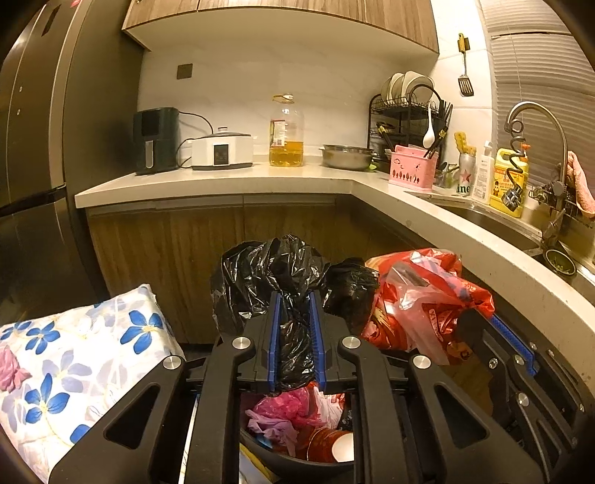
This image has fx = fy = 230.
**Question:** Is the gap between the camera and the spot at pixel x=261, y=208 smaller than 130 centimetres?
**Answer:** yes

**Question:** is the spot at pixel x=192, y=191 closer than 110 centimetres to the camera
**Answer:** yes

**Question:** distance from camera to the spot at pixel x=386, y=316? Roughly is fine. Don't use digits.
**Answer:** twelve centimetres

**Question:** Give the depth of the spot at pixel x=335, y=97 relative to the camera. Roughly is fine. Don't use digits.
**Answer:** one hundred eight centimetres

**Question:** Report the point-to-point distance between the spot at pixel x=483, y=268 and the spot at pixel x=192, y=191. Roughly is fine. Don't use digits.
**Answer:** seventy-one centimetres

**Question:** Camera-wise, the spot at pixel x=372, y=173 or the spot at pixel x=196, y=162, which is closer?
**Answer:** the spot at pixel x=196, y=162

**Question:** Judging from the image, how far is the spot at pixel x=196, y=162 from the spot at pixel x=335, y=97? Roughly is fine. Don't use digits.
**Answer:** eighty-two centimetres

